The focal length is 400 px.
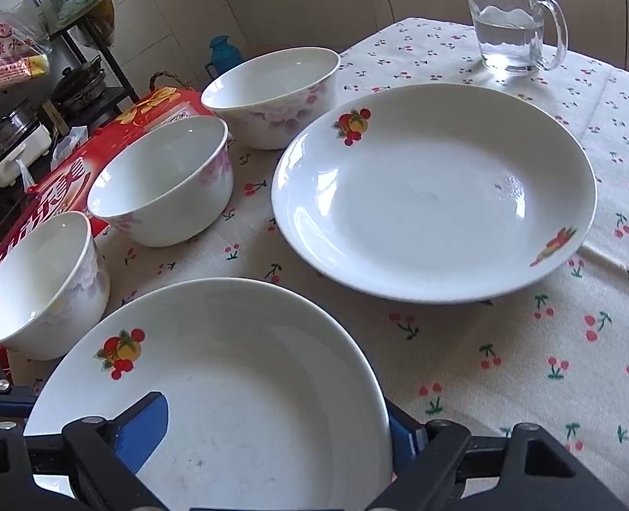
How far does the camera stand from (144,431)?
0.10m

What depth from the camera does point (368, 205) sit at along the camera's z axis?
24.2 cm

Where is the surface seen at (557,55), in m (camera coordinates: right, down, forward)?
(0.212, -0.178, 0.266)

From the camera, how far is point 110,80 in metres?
1.26

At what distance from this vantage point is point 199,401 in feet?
0.51

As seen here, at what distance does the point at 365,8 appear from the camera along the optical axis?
118.3 centimetres

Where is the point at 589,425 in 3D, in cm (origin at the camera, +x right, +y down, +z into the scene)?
(11.8, 6.5, 12.7)

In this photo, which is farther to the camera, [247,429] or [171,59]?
[171,59]

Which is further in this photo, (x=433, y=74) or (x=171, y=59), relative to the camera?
(x=171, y=59)

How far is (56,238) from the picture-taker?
0.25 m

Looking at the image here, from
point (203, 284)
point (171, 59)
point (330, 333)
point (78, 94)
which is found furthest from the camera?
point (171, 59)

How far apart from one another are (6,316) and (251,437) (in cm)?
21.4

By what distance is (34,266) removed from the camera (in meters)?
0.25

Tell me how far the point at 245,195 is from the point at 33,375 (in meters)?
0.20

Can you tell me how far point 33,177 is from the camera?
0.97 metres

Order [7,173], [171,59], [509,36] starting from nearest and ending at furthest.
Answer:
[509,36] → [7,173] → [171,59]

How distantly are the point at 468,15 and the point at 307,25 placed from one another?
0.69 m

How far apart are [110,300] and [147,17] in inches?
63.41

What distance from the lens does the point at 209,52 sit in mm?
1604

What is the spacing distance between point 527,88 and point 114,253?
1.222 ft

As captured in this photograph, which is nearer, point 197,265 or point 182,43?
point 197,265

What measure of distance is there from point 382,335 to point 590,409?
0.343 feet

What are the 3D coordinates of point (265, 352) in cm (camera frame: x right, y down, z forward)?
(-2.0, 4.0, 15.9)
